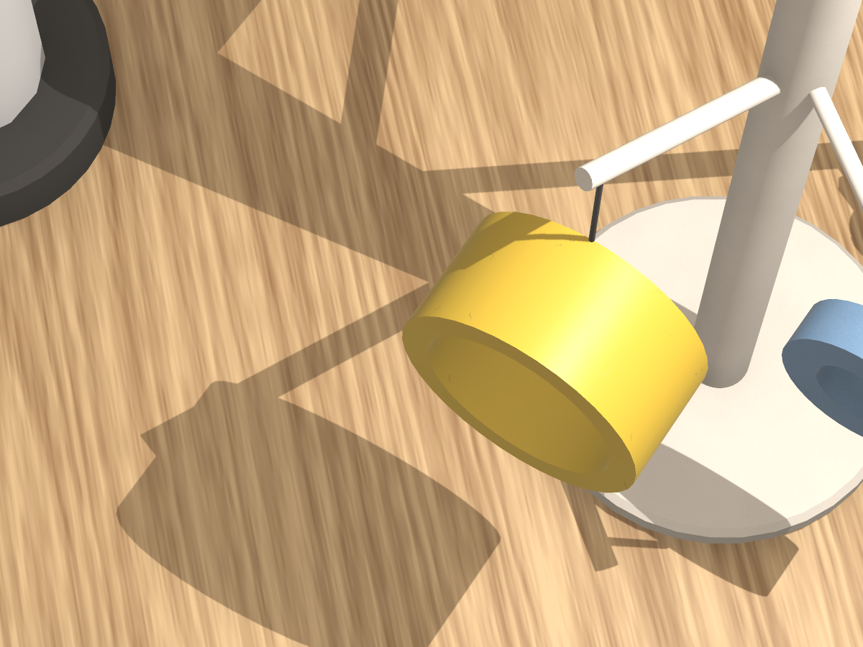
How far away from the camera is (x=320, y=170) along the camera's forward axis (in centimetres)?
119.5

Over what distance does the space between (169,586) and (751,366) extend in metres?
0.26

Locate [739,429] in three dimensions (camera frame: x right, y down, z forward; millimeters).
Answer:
(130, 45, 1132)

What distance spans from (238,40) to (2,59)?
13.7 centimetres

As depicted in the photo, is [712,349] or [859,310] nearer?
[859,310]

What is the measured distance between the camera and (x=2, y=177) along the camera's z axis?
115.3cm

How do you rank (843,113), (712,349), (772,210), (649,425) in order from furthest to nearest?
(843,113), (712,349), (772,210), (649,425)

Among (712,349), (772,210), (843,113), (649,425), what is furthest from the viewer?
(843,113)

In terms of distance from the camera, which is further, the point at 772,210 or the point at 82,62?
the point at 82,62

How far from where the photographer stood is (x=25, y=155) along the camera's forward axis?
1.16 m

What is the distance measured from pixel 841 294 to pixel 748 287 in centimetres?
12.6

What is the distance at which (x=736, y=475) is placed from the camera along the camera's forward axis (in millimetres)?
1124

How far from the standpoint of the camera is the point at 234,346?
3.807 feet

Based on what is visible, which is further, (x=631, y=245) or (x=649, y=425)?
(x=631, y=245)

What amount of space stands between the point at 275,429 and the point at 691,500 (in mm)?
180

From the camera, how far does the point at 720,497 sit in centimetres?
112.0

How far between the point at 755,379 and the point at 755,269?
4.81 inches

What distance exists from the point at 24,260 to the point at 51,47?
0.10 metres

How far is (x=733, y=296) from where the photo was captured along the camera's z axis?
105.4 centimetres

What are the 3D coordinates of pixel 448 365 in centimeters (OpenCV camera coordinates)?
(0.6, 1.5, 96.4)

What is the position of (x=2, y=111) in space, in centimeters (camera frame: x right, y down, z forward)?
(-18.5, -9.1, 115.2)

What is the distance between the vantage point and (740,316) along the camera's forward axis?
1070mm

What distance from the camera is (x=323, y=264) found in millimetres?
1176
